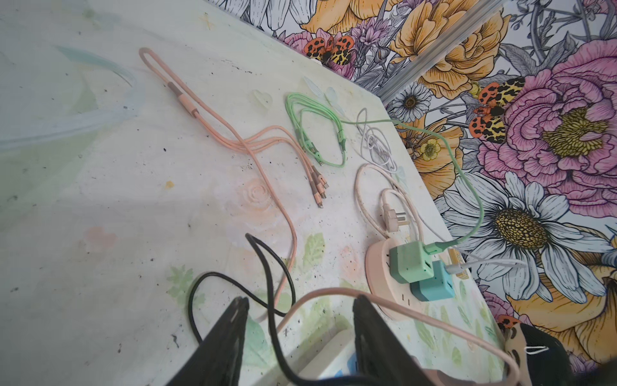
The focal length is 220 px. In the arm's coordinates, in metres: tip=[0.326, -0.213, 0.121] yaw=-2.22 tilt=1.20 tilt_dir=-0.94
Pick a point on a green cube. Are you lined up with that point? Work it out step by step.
Green cube: pixel (409, 262)
Going straight down, the gripper lands at: (212, 332)
Gap right in the image ≈ 0.211 m
Gap up in the image ≈ 0.074 m
Image right, in the arm's axes = (cos(yaw), sin(yaw)) = (cos(-2.22), sin(-2.22)) = (-0.605, -0.797)
Image up, in the arm's axes = (-sin(yaw), cos(yaw)) = (0.797, -0.605)
Move = gap right · image right + gap up · image up = 0.211 · (-0.605, -0.797) + 0.074 · (0.797, -0.605) = (-0.069, -0.213) m
Target = tip + move = (0.326, -0.213) + (-0.069, -0.213) = (0.257, -0.426) m
Distance to move = √((-0.069)² + (-0.213)²) = 0.224 m
Lined up (within 0.02 m)? 0.224 ≥ 0.02, so no
